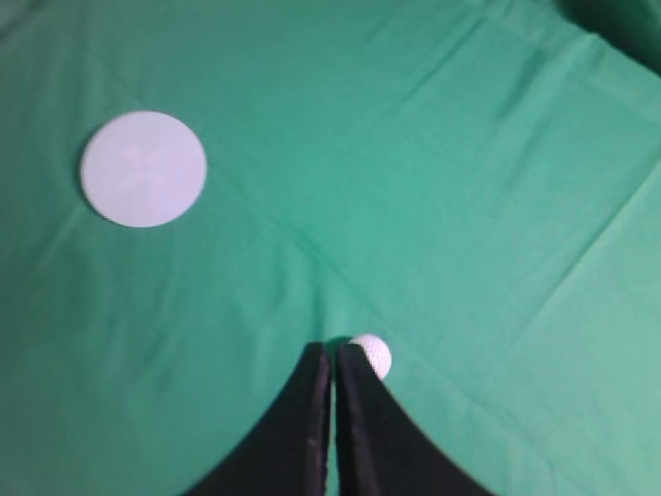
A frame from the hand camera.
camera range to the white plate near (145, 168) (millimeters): 527
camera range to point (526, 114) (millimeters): 520
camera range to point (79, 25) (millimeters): 612
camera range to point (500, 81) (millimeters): 537
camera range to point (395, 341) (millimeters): 453
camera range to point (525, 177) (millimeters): 497
